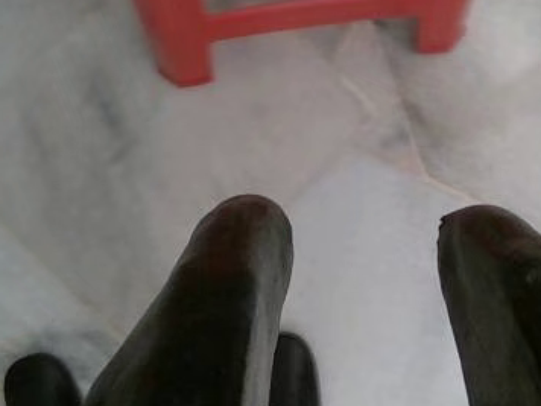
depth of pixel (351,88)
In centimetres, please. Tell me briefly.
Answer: That's 67.7cm.
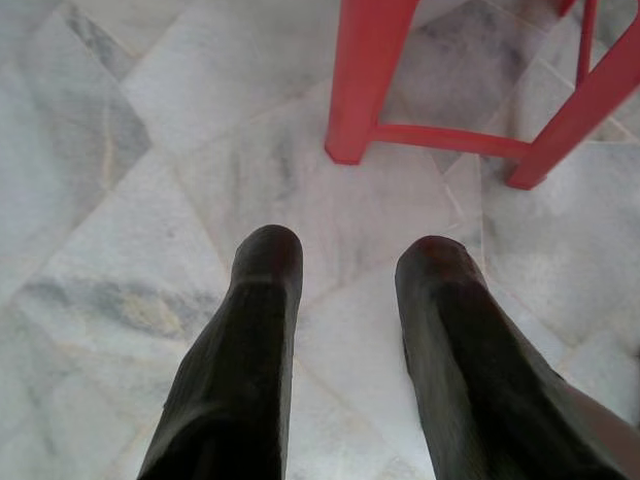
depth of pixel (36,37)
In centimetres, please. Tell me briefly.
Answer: That's 76.8cm.
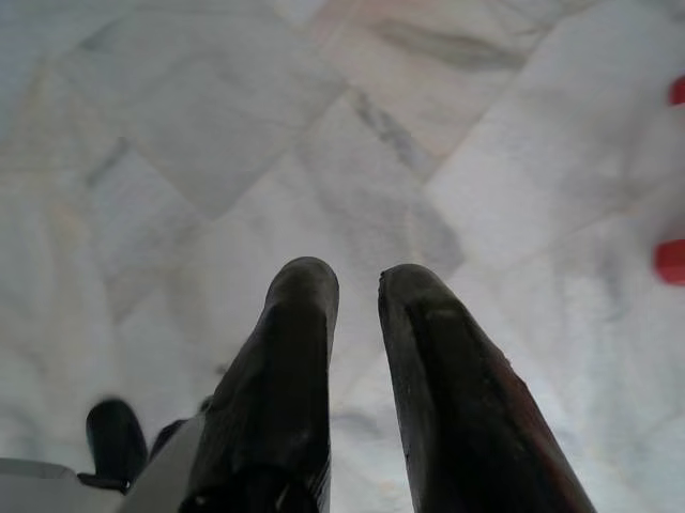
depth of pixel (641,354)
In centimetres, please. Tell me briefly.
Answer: That's 66.9cm.
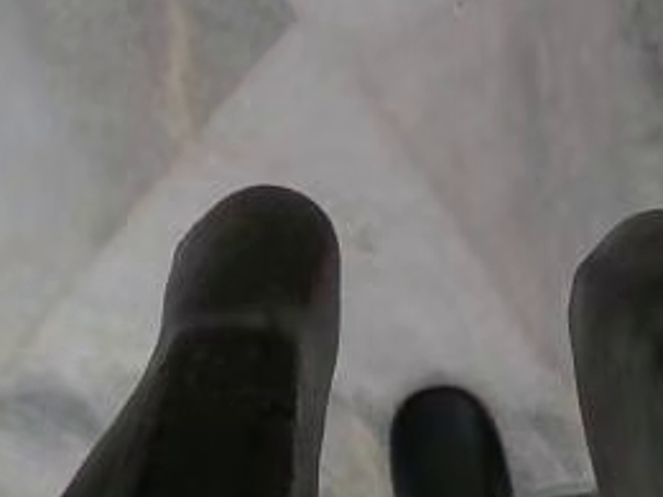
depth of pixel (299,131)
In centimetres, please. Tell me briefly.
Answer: That's 67.0cm.
